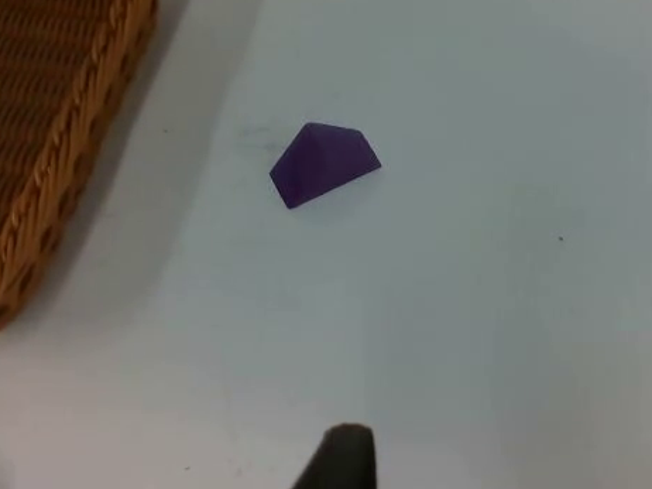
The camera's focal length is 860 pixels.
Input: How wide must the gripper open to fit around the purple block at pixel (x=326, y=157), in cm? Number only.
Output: 3.7
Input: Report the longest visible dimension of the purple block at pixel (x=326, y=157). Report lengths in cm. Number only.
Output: 5.7
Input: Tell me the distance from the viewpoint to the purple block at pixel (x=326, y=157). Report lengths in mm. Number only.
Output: 467
